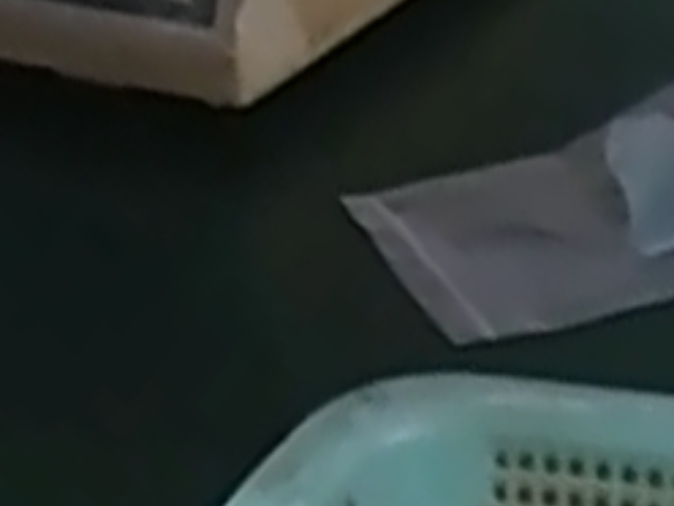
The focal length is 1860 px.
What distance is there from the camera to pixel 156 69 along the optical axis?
0.764 m

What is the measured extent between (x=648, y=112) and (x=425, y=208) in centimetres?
9.7

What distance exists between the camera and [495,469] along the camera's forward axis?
0.455 metres

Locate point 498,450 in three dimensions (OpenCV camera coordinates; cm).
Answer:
(3.9, 4.7, 45.3)

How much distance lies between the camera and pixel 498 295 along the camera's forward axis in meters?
0.665

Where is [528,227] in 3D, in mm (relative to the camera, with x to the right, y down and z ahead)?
(70, -10, 692)

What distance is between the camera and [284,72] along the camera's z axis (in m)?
0.780

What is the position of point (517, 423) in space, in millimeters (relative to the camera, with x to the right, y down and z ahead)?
(43, 41, 451)

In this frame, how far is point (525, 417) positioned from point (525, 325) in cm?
20.1

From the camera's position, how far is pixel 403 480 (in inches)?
17.63

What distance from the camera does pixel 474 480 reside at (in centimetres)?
45.6

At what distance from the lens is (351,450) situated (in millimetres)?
438

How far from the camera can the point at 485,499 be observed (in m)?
0.458

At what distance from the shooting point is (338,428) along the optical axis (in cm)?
44.0
